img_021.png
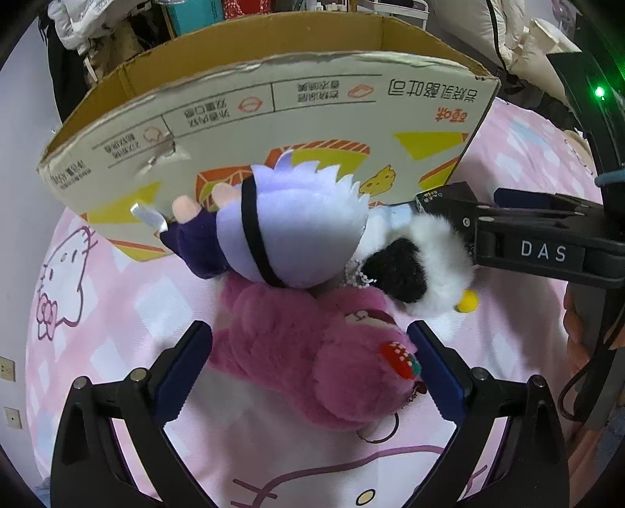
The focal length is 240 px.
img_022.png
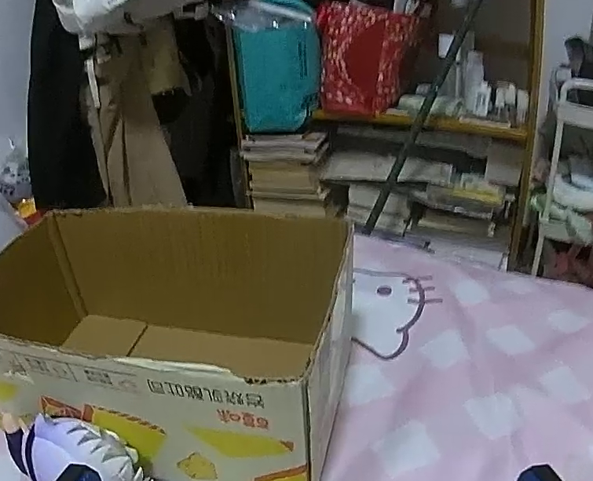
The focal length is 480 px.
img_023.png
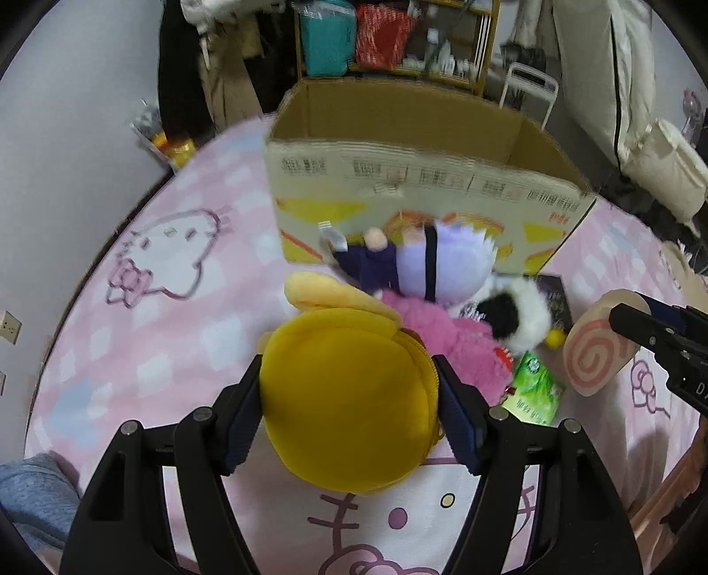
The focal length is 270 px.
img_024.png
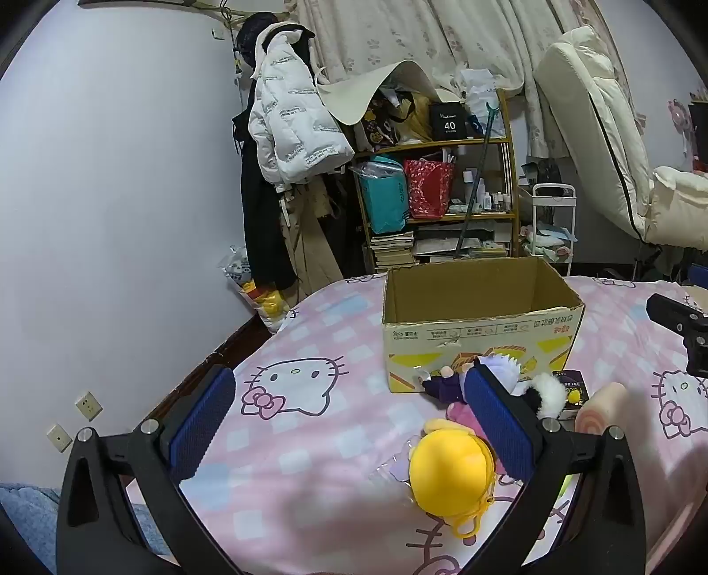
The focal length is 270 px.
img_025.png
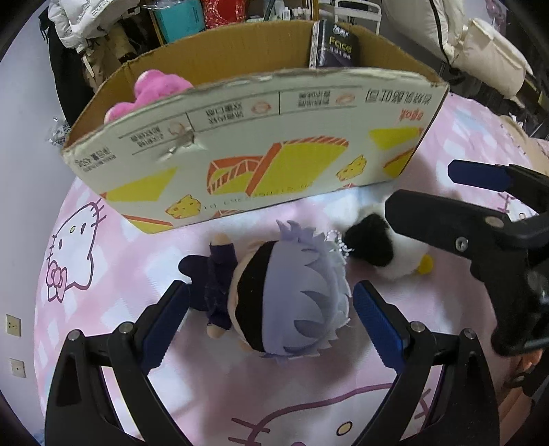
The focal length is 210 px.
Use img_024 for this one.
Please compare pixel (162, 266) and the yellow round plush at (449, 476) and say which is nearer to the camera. the yellow round plush at (449, 476)
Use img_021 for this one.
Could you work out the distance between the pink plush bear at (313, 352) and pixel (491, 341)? 12.8 centimeters
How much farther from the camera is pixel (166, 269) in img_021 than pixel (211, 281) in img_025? 2.8 centimeters
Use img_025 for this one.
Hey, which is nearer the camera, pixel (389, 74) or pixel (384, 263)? pixel (389, 74)
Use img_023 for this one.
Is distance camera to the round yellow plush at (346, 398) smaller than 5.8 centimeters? no
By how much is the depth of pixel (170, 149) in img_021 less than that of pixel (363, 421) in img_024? 22.1 centimeters
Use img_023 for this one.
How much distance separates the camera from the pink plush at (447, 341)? 15.8 centimeters
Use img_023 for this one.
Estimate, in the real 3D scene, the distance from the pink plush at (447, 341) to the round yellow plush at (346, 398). 9.2 centimeters
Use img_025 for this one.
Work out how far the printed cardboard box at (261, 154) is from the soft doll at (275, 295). 7.5 centimeters
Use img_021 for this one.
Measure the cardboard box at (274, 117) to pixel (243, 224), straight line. 4.3 centimeters
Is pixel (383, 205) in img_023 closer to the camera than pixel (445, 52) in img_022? yes
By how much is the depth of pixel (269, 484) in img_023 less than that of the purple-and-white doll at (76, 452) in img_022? 7.0 centimeters
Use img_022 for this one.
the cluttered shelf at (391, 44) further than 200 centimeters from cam no
